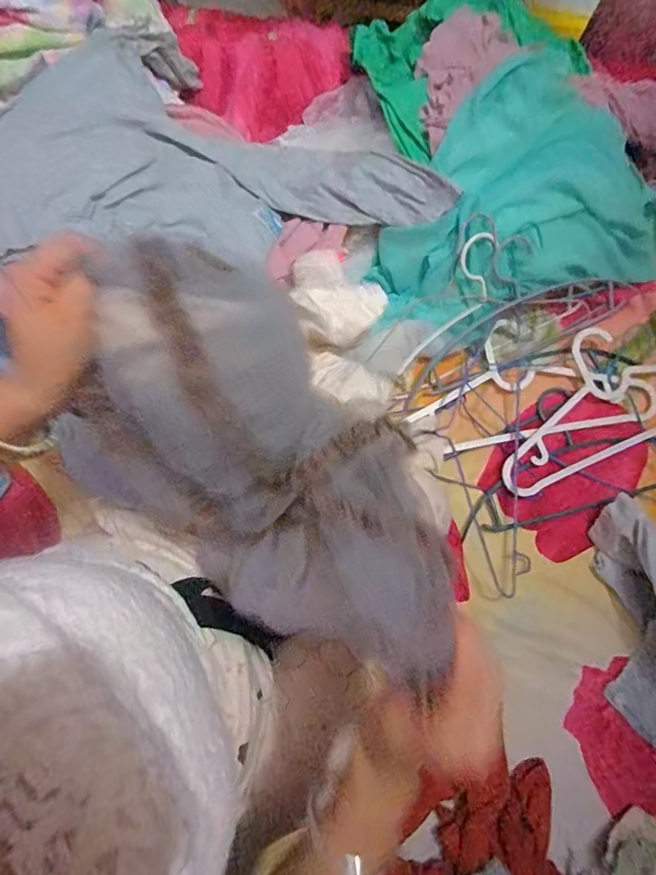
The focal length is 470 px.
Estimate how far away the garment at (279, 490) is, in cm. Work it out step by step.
Edge pixels: (100, 250), (433, 687)
Actual size ~ 40.6 cm
Size in pixels = sqrt((433 - 100)**2 + (687 - 250)**2) = 549 px
Distance = focal length * actual size / size in pixels = 470 * 40.6 / 549 = 34.8 cm
